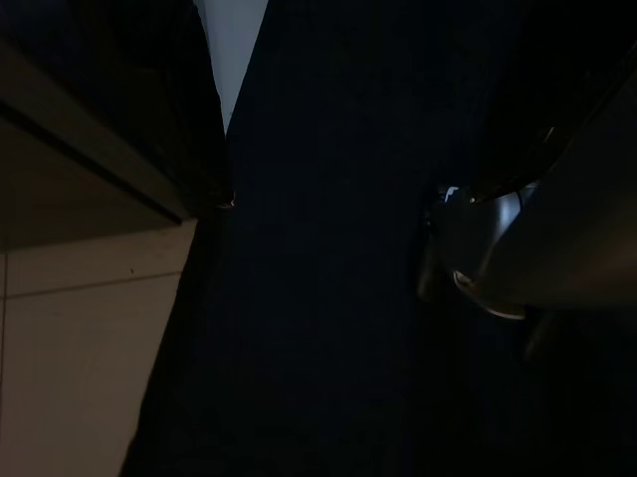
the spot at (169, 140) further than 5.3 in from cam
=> no
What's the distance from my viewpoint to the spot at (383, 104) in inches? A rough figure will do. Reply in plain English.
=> Roughly 27 in from the viewpoint.
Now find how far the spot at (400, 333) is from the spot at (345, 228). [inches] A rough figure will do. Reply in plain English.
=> About 7 in apart.
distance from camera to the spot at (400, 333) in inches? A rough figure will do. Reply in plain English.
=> Depth: 24 in.
